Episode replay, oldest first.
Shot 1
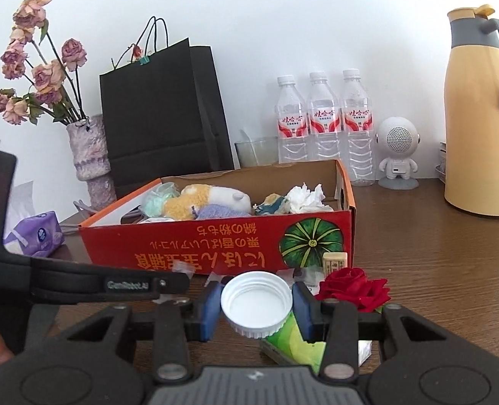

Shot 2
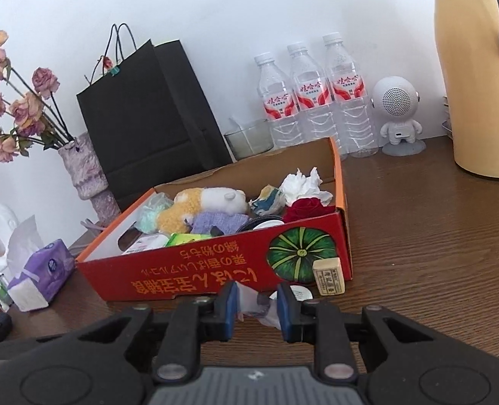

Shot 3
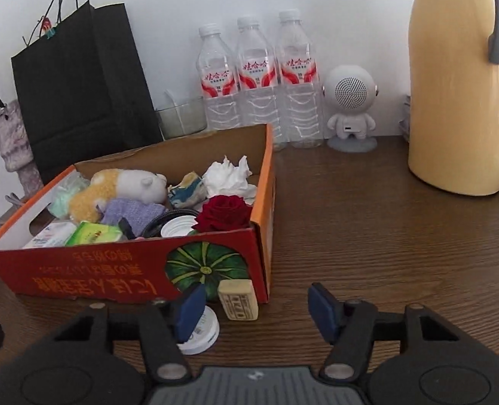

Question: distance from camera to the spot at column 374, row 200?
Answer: 29 centimetres.

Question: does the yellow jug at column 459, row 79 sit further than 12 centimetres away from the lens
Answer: Yes.

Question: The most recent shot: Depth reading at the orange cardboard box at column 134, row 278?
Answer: 20 centimetres.

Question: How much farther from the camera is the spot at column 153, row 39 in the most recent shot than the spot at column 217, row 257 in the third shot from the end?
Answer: 15 centimetres.

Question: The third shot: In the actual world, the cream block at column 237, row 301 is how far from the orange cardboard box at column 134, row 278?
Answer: 8 centimetres.

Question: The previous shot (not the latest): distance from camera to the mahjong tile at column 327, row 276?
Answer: 21 centimetres.

